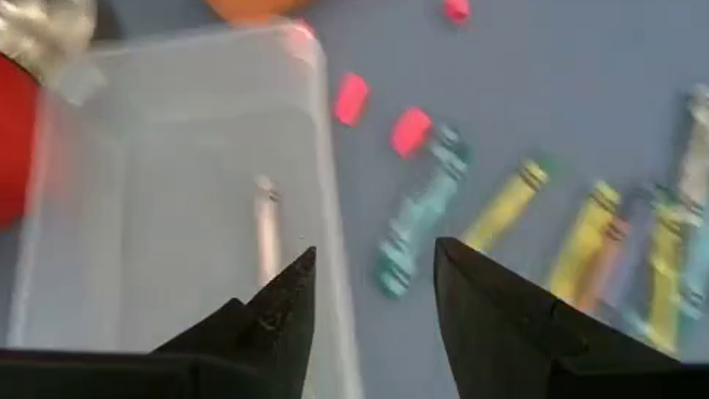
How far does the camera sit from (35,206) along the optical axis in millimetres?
184

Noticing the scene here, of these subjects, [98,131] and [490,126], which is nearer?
[98,131]

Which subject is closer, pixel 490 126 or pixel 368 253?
pixel 368 253

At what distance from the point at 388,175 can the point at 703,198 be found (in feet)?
0.506

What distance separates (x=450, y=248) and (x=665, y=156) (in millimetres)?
211

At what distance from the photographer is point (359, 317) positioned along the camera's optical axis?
232mm

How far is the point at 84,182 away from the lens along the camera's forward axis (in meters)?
0.218

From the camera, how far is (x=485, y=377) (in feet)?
0.267

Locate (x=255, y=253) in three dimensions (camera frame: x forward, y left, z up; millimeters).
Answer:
(243, 51, -27)

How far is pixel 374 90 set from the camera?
274 mm

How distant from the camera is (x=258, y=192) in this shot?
0.833 ft

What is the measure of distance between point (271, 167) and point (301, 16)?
0.342 feet

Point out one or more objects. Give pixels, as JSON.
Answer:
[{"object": "clear tray", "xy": [164, 204]}]

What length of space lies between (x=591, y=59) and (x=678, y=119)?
2.16 inches

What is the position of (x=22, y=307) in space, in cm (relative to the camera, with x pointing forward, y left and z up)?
(17.0, 12.4, -4.1)

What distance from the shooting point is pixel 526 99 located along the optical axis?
26.9cm

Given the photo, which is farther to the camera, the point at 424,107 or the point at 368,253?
the point at 424,107

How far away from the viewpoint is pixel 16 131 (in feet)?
0.630
